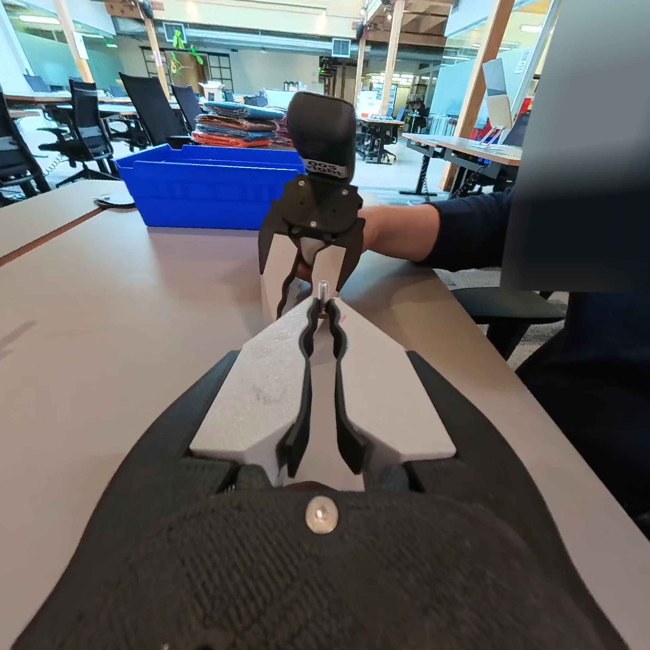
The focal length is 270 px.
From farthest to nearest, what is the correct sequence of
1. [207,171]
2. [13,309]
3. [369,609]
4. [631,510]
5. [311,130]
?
[207,171]
[13,309]
[631,510]
[311,130]
[369,609]

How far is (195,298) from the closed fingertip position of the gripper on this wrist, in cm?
22.4

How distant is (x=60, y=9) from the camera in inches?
189.72

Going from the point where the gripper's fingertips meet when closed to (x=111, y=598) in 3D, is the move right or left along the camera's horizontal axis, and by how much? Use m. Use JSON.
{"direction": "left", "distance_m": 0.031}

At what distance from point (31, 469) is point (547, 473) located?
0.329m

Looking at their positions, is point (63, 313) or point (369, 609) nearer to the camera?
point (369, 609)

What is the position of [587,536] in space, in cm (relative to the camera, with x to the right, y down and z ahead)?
(15.0, 12.1, 15.6)

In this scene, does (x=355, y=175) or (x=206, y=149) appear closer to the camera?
(x=206, y=149)

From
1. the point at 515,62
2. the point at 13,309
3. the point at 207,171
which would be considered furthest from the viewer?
the point at 515,62

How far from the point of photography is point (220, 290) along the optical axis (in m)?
0.334

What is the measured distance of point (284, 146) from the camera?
65.43 inches

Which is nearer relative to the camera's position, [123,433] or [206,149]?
[123,433]

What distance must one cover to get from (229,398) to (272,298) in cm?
16.7

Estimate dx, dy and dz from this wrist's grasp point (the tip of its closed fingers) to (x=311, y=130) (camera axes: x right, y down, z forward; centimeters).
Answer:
(-0.8, -10.8, 1.9)

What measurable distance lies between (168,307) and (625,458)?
44.0cm

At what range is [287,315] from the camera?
0.115 meters

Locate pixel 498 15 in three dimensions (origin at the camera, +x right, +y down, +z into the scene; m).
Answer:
(1.921, -3.418, 3.014)

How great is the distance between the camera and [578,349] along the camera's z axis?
27.2cm

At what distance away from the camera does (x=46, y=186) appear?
102.39 inches

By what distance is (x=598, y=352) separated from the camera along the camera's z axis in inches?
9.92

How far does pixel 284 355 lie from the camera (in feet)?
0.306

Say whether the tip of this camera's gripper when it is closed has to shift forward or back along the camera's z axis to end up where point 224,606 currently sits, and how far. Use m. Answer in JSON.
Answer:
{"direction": "back", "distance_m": 0.113}

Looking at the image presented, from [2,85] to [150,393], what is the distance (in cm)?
835.6

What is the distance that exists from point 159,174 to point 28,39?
8496 millimetres

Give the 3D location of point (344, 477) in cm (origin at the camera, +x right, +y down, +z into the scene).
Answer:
(1.2, 9.7, 17.4)

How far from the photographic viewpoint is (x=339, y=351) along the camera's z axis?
10.5cm

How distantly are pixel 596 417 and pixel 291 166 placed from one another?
64.7cm
